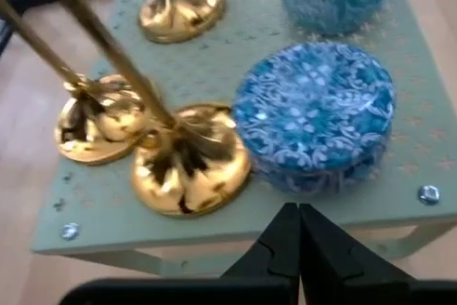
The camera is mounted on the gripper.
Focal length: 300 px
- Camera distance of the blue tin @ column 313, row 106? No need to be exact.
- ~11 cm
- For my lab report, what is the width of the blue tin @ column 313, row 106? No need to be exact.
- ~6 cm
